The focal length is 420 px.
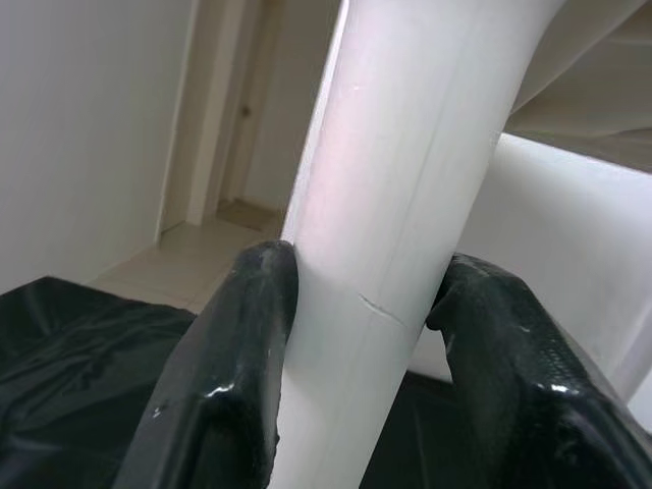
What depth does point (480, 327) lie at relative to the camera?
7.2 cm

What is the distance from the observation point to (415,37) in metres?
0.071

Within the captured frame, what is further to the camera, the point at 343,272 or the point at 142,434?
the point at 343,272

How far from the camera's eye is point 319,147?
87 mm

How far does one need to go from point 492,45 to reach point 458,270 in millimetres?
43

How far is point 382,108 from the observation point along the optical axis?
7.6cm

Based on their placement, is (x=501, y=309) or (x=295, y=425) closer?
(x=501, y=309)

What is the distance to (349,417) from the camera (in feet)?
0.320

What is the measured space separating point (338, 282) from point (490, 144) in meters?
0.041

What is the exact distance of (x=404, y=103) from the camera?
0.244 ft

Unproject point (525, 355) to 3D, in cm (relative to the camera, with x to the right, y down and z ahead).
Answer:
(2.8, 1.6, 6.0)

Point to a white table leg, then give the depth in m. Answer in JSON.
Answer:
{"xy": [396, 205], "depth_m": 0.080}

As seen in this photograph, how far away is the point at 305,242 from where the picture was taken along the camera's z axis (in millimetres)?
88

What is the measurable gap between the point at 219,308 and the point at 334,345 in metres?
0.031

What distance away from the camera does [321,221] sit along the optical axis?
8.5 centimetres

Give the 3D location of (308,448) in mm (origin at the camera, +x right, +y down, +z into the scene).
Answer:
(-5, 50, 101)
